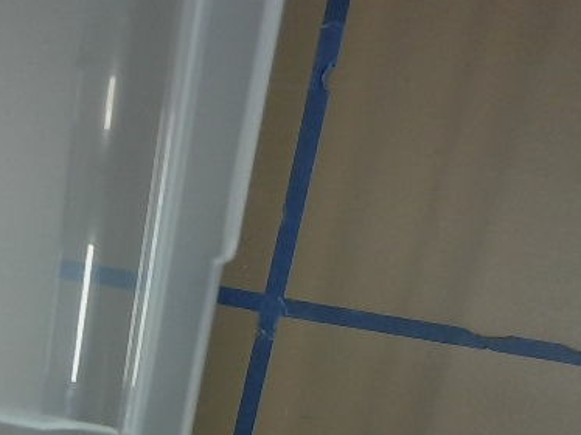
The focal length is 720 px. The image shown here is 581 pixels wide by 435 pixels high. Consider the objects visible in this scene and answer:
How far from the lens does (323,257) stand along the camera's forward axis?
36.3 centimetres

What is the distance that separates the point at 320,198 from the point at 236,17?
0.09 m

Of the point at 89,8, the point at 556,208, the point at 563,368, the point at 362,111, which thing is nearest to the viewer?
the point at 89,8

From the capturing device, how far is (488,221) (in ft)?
1.20

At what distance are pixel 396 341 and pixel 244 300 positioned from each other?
8.3 cm

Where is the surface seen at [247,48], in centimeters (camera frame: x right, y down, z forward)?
(-2.0, -7.6, 33.3)

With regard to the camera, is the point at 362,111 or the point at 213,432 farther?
the point at 213,432

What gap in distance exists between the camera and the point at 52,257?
13.71 inches

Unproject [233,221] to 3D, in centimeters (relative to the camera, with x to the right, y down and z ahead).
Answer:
(-2.8, 0.2, 35.3)

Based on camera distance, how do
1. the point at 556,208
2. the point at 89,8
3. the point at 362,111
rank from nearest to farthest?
the point at 89,8, the point at 362,111, the point at 556,208

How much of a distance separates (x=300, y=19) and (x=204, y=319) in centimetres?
15.1

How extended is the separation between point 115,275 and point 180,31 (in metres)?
0.12

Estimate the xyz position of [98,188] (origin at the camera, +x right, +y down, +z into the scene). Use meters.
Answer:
(-0.092, -0.014, 0.342)

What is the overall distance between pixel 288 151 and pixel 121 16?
0.10m

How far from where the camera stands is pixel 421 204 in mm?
360

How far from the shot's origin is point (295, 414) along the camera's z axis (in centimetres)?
38.4

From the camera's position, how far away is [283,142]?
34.6 centimetres

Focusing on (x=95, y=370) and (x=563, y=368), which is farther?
(x=563, y=368)

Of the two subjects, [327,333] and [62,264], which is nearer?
[62,264]

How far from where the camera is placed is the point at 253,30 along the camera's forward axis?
1.085ft

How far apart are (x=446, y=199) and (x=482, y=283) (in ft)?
0.16

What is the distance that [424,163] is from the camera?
355 mm

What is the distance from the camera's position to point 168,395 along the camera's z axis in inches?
14.74
